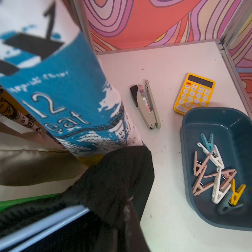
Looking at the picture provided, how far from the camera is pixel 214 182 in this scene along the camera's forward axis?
14.01 inches

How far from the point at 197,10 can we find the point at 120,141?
56.9 centimetres

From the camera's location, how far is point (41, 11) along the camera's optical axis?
48mm

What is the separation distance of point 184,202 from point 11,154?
367 mm

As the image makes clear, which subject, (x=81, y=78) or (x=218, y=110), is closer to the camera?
(x=81, y=78)

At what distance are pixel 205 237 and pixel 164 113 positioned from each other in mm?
301

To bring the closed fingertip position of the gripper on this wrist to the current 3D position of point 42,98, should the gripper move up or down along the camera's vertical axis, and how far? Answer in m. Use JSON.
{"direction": "up", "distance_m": 0.065}

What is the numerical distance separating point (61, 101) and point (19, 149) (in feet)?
0.38

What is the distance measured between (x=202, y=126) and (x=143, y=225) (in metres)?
0.29

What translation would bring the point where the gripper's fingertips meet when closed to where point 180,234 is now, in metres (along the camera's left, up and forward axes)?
(-0.128, -0.181, 0.233)

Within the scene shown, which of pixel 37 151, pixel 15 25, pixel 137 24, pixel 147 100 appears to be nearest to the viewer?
pixel 15 25

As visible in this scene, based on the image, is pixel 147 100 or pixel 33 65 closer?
pixel 33 65

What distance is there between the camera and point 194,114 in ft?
1.27

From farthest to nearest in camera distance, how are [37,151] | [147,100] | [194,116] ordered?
[147,100]
[194,116]
[37,151]

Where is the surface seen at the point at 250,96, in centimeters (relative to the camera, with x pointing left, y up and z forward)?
(-42.6, 9.4, 50.6)

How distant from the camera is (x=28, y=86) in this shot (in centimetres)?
7.0

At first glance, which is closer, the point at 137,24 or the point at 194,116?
the point at 194,116

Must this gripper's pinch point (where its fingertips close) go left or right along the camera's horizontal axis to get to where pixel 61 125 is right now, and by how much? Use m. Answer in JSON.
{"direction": "left", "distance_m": 0.045}

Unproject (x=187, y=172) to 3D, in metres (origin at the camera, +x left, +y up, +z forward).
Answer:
(-0.135, -0.097, 0.320)

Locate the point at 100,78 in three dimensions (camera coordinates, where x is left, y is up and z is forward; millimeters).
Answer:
(15, 26, 82)

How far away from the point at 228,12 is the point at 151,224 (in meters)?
0.67

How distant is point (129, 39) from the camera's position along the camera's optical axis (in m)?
0.55

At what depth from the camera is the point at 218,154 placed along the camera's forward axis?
1.238 feet

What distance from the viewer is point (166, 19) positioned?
501 millimetres

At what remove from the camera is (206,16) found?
0.50 m

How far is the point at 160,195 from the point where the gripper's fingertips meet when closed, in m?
0.30

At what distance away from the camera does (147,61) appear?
1.720 feet
